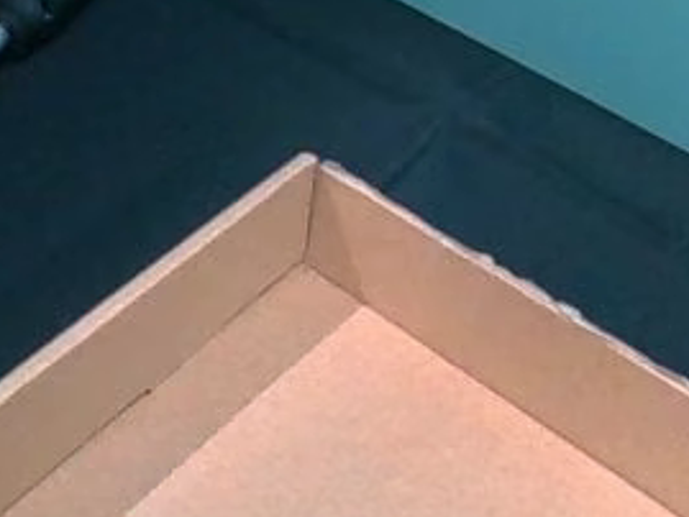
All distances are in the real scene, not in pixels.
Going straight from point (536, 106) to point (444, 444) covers 151 mm.
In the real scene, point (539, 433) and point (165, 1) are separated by 218 mm, point to point.
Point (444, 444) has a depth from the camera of 267 mm.
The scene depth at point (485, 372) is 279 mm.
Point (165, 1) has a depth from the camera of 385 mm.
